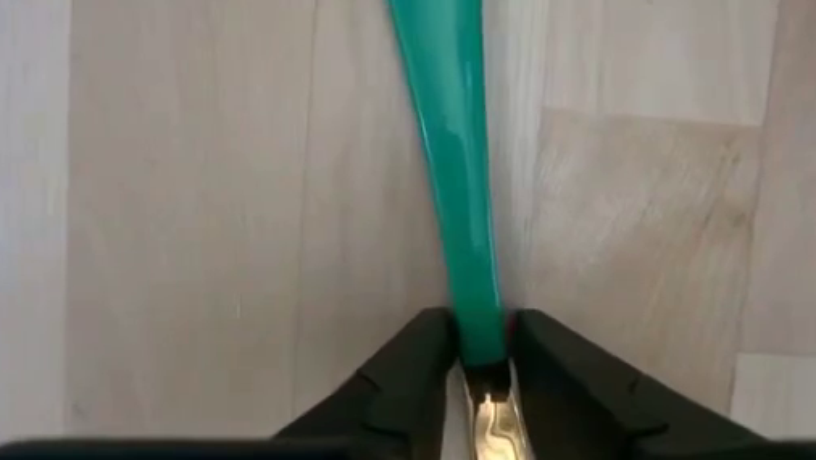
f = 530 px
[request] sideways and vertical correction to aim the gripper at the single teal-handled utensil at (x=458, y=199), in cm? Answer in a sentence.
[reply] Correction is 0.6 cm left and 3.2 cm up.
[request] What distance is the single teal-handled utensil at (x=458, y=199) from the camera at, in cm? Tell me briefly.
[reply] Maybe 8.8 cm.
